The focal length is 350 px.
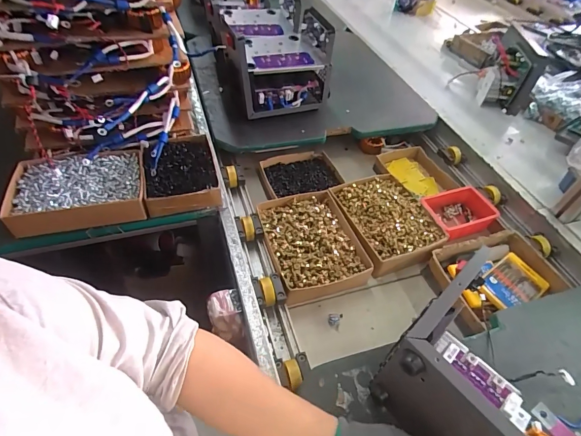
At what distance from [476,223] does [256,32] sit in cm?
70.1

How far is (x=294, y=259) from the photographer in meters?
0.64

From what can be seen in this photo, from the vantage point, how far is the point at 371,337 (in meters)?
0.60

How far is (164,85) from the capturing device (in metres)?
0.64

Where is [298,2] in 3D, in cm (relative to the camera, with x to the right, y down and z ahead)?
(2.0, -54.5, 88.5)

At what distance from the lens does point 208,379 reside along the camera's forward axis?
0.37 metres

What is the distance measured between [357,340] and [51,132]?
67.1 cm

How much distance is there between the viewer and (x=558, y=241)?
0.70 meters

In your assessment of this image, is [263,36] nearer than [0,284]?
No

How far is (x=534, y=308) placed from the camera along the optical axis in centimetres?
55.4

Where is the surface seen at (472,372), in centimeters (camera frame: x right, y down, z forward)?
(18.8, 15.8, 36.1)

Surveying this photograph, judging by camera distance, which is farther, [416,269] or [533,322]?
[416,269]

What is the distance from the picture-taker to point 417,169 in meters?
0.88

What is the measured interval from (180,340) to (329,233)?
369 millimetres

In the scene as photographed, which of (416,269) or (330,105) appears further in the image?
(330,105)

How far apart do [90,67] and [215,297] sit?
436mm

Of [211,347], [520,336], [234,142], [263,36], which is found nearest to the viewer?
[211,347]

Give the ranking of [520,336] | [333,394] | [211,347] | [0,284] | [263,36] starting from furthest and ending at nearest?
[263,36]
[520,336]
[333,394]
[211,347]
[0,284]

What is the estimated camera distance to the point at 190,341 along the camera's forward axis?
1.212 feet

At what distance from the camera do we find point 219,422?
363 millimetres

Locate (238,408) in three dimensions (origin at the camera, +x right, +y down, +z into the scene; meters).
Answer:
(-0.053, 0.195, 0.360)

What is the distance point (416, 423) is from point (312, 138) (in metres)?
0.60

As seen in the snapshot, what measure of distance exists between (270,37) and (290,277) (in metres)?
0.62
